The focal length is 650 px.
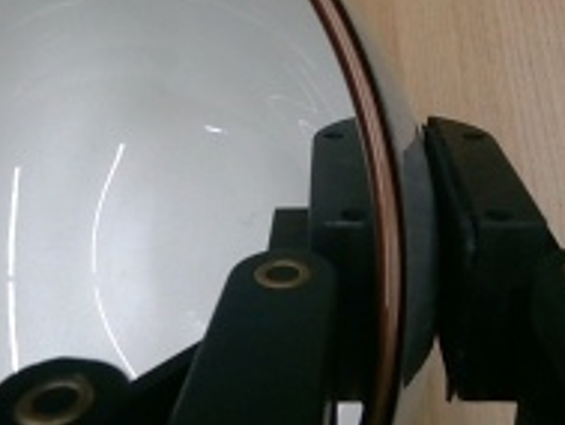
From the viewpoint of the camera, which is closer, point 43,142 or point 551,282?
point 551,282

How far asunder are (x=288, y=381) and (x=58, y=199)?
140 mm

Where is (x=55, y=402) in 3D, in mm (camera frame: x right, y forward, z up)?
(-22, 66, -18)

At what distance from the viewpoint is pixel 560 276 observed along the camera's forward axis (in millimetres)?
73

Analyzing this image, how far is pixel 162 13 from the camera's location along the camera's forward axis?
0.507 ft

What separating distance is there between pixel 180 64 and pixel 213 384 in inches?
4.64

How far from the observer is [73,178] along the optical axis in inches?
7.25

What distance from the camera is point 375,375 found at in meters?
0.08

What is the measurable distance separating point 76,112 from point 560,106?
136mm

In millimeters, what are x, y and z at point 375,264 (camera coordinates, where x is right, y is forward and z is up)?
(12, 82, -7)

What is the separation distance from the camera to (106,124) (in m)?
0.18

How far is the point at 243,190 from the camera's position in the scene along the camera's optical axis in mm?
168

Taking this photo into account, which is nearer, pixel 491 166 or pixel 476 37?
pixel 491 166

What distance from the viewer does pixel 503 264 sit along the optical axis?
0.08m

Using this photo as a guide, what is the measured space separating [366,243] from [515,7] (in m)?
0.14

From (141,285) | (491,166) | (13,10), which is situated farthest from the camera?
(141,285)

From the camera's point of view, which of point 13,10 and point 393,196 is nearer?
point 393,196

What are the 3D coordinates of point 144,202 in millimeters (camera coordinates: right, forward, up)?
(-36, 182, 3)

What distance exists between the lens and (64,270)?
188 millimetres

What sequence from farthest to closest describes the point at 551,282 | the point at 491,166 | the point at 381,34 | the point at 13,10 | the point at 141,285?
1. the point at 381,34
2. the point at 141,285
3. the point at 13,10
4. the point at 491,166
5. the point at 551,282

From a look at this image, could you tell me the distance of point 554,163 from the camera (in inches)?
7.04

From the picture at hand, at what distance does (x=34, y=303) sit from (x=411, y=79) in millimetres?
127

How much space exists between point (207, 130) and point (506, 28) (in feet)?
0.32
